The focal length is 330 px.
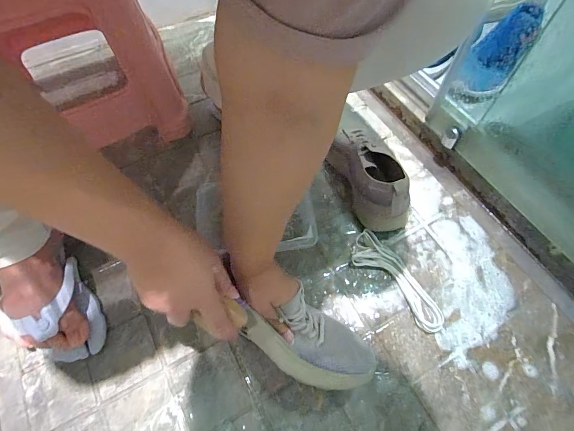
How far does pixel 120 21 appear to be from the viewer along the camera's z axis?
476mm

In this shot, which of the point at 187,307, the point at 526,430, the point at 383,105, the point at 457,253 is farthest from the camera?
the point at 383,105

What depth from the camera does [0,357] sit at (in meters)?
0.49

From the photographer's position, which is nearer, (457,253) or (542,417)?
(542,417)

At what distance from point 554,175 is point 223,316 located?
1.735 feet

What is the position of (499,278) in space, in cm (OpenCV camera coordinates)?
(33.5, 9.9, 52.7)

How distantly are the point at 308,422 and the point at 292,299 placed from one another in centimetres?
15.8

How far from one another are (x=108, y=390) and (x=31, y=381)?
0.11 m

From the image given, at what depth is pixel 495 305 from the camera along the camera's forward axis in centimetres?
50.3

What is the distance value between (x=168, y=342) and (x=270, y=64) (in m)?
0.41

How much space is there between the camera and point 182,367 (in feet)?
1.53

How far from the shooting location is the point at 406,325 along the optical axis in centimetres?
49.2

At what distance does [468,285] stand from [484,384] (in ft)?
0.46

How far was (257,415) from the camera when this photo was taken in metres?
0.44

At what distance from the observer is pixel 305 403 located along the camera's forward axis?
1.454 feet

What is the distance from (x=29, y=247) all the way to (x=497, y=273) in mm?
687

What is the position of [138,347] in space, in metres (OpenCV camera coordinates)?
(-0.213, 0.190, 0.481)

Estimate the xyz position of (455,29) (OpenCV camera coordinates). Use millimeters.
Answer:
(132, -146, 262)

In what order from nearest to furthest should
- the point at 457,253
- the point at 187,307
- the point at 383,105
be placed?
1. the point at 187,307
2. the point at 457,253
3. the point at 383,105

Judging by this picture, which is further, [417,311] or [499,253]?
[499,253]

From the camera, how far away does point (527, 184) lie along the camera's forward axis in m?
0.54

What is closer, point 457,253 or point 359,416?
point 359,416

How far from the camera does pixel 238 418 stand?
0.44m
